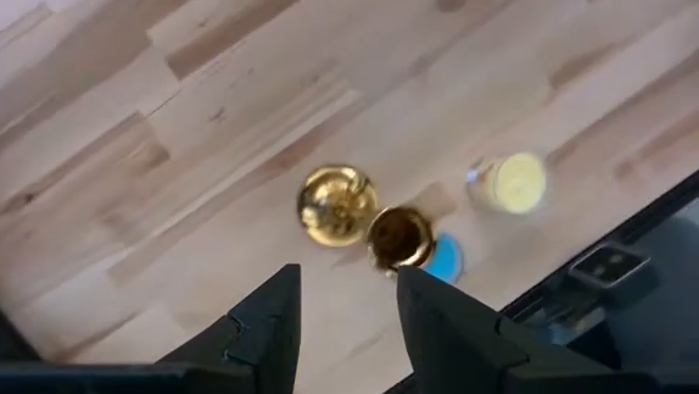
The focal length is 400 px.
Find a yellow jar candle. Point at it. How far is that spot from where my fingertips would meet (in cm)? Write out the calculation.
Where the fingertips would meet: at (348, 284), depth: about 11.0 cm
Yellow jar candle: at (508, 179), depth: about 30.4 cm
Ahead = object depth - fingertip depth = 30.4 - 11.0 = 19.4 cm
Right of the fingertips: about 14.2 cm
Down from the fingertips: about -4.6 cm
Straight-line distance = sqrt(ahead^2 + right^2 + down^2) = sqrt(19.4^2 + 14.2^2 + (-4.6)^2) = 24.5 cm
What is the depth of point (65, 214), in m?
0.309
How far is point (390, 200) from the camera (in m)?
0.335
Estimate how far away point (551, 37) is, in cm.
33.3
